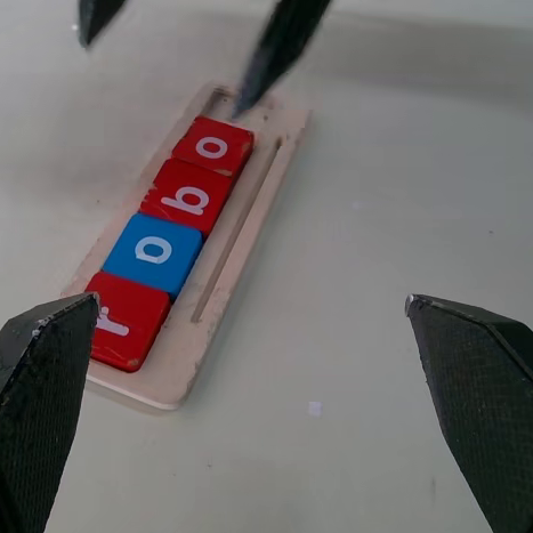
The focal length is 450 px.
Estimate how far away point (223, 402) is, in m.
0.163
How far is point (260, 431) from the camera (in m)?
0.158
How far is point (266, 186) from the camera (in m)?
0.215
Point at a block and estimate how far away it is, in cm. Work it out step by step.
Pixel: (153, 253)
Endpoints: (119, 238), (191, 266)
Span in the image = √((191 - 119)² + (266 - 238)²) = 77 px
Real span ≈ 3.3 cm
Distance = focal length · real span / span in the image = 450 · 3.3 / 77 = 19.3 cm
